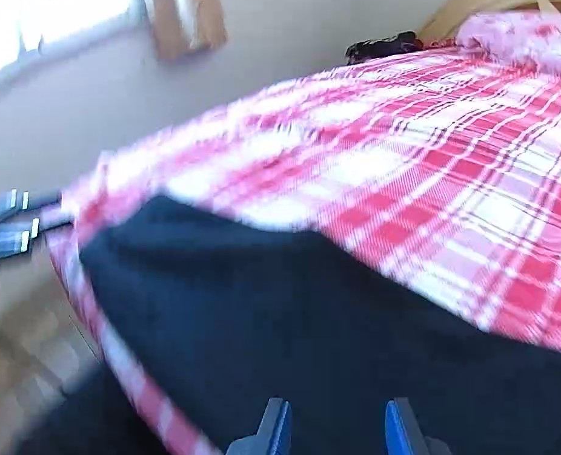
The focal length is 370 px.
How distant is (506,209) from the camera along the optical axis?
0.32 meters

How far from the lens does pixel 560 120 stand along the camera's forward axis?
0.55m

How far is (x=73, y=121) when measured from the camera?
4.061 feet

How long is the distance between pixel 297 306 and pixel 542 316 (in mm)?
174

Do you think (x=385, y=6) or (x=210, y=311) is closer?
(x=210, y=311)

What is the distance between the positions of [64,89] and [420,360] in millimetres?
1477

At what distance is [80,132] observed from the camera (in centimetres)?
127.3

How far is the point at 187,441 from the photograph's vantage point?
19.9 cm

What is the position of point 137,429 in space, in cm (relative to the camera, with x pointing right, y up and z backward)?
(-14.7, -18.6, -30.6)

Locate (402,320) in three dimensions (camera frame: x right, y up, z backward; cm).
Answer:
(7.4, -5.6, -21.3)

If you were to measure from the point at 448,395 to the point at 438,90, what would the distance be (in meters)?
0.69

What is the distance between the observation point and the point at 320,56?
2004 mm

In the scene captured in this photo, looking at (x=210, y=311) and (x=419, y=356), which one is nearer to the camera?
(x=419, y=356)

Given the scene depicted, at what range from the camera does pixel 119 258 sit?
0.34 m

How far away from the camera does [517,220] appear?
30.9cm

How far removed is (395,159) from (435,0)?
1.77 metres

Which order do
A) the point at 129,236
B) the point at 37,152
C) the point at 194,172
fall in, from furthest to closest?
the point at 37,152
the point at 194,172
the point at 129,236
